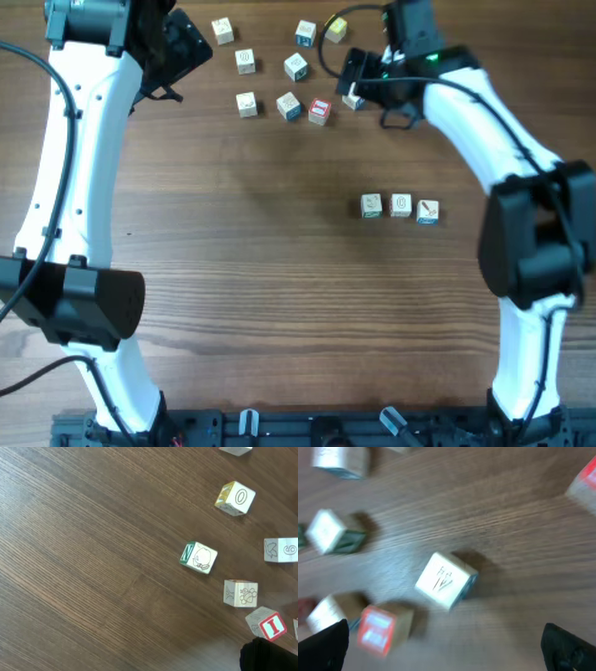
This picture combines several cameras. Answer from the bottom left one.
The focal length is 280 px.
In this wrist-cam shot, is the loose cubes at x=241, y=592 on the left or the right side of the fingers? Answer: right
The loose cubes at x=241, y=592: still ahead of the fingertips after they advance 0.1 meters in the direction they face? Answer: yes
